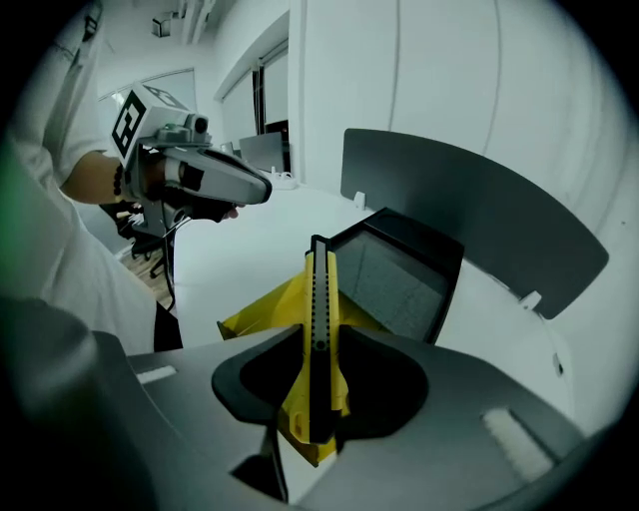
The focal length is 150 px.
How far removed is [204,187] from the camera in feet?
0.35

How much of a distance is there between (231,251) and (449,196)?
0.55 meters

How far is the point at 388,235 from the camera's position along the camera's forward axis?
269 millimetres

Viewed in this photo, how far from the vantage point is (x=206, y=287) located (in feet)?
0.83

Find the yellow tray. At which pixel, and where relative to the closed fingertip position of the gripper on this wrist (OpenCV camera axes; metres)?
[262,312], offset (-0.083, 0.039, 0.108)

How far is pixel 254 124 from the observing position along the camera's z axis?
1.18 m

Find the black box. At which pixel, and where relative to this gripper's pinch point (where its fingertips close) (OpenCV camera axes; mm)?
[399,270], offset (133, -24, 117)

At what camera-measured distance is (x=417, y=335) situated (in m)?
0.15

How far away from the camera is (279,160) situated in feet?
2.48

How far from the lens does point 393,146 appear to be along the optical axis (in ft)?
1.06

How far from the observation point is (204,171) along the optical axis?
0.324 feet

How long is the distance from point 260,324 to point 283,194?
0.56 meters

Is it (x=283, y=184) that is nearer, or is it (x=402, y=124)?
(x=402, y=124)

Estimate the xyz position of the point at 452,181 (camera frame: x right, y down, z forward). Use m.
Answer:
(0.303, -0.165, 0.262)

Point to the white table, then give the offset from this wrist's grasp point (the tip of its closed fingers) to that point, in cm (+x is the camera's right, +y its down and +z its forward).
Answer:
(231, 251), offset (-21.1, -5.7, 23.0)

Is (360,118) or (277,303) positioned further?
(360,118)

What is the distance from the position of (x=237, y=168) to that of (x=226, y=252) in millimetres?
273

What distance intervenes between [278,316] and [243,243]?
22.9 cm

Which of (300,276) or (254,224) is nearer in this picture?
(300,276)

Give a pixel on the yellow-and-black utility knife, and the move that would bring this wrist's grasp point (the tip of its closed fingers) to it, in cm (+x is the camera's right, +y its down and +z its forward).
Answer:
[319,290], offset (0.6, -2.0, 2.1)

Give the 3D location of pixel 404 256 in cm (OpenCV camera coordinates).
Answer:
(14.7, 0.8, 24.5)
